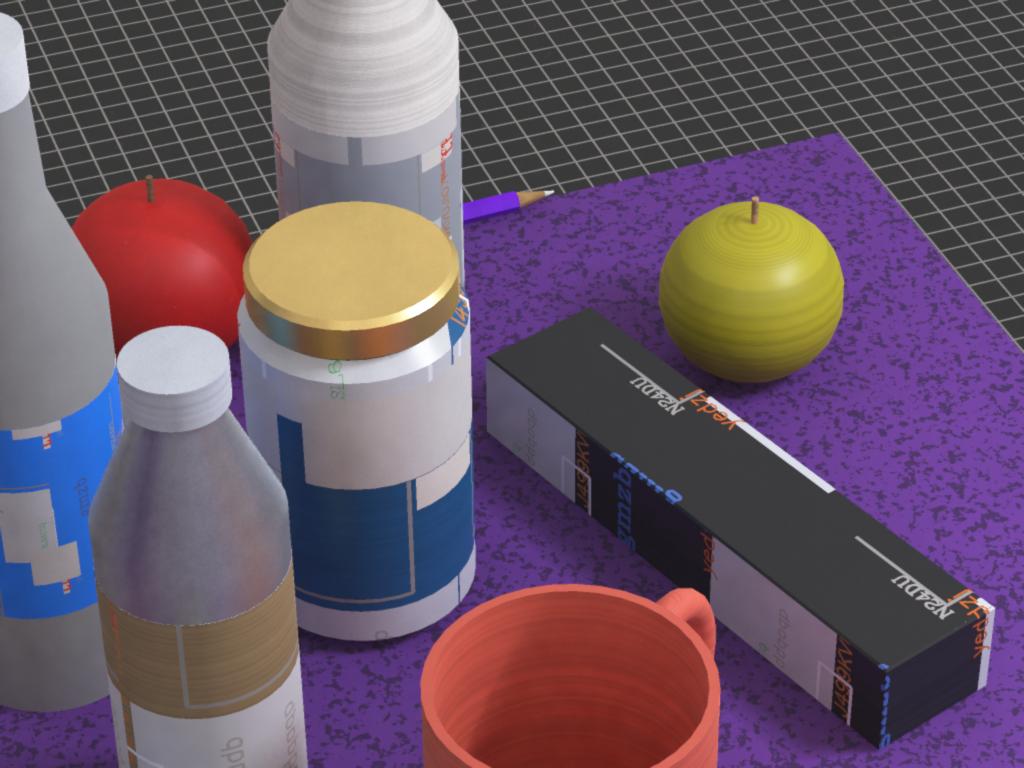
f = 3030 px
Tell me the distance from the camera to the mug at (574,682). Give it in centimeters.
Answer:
88.7 cm
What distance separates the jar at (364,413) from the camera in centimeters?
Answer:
91.6 cm
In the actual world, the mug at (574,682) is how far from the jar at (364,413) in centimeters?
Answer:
10.5 cm
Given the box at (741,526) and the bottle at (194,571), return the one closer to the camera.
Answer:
The bottle
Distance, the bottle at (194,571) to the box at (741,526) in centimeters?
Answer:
21.9 cm
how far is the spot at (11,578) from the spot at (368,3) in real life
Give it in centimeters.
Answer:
22.8 cm
